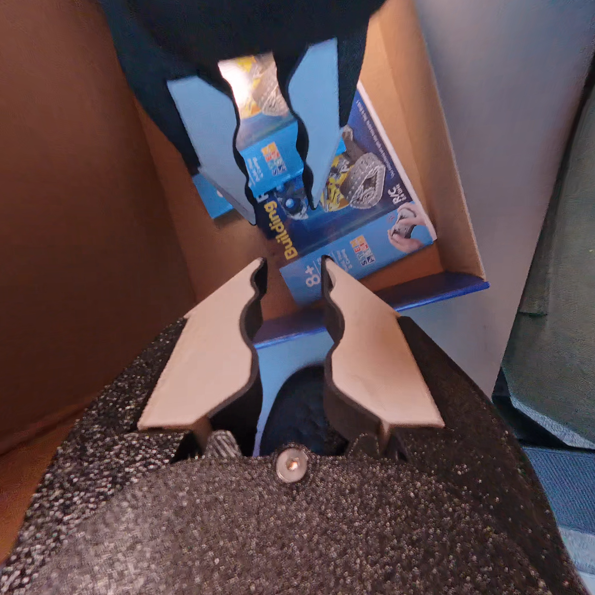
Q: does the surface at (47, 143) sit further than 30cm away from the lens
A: no
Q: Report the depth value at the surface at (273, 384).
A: That's 25.7cm.
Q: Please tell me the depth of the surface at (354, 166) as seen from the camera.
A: Roughly 23.1cm from the viewpoint.
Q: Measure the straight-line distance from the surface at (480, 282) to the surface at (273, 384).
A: Around 18.6cm.
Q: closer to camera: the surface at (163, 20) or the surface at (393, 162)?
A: Looks like the surface at (163, 20).
